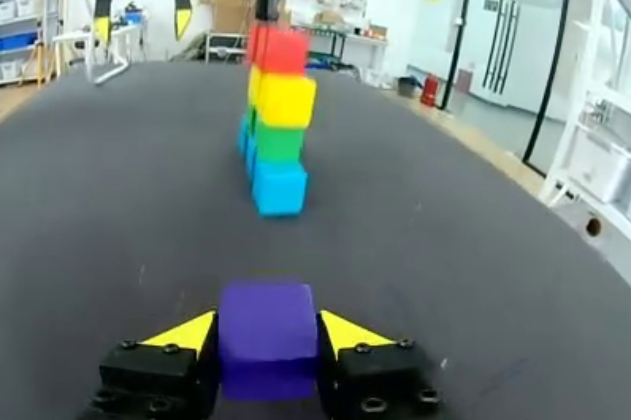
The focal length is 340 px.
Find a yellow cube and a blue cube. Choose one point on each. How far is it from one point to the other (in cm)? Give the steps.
Yellow cube: pixel (286, 103), depth ≈ 20.9 cm
Blue cube: pixel (278, 186), depth ≈ 22.4 cm
Gap in the image plane ≈ 5.3 cm
Depth gap = 22.4 - 20.9 = 1.5 cm
Total distance = √(gap in the image plane² + depth gap²) = √(5.3² + 1.5²) = 5.5 cm
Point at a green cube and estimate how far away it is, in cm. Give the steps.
Position in the image: (278, 146)
Opposite edges: (256, 142), (302, 142)
Apparent size = 302 - 256 = 46 px
Real size ≈ 3.1 cm
Depth = focal length · real size / apparent size = 340 · 3.1 / 46 = 22.9 cm
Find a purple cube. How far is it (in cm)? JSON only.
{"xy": [263, 317], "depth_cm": 10.3}
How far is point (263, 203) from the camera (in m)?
0.23
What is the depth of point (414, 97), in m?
4.63
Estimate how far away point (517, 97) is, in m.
3.00
